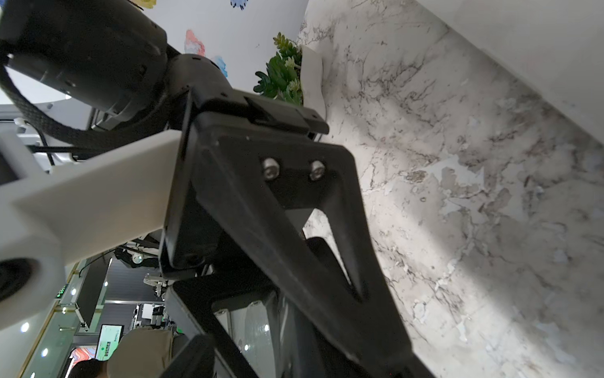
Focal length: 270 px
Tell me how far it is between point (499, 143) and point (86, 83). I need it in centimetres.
About 21.7 cm, straight-line.
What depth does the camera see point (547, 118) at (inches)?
Close to 5.9 in.
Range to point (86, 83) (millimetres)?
Looks like 112 mm.
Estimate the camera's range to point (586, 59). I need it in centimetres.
I'd say 13.3 cm.
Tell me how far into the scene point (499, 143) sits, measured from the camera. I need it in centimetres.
It's about 16.8 cm away.
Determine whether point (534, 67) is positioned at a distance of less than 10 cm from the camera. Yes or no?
no
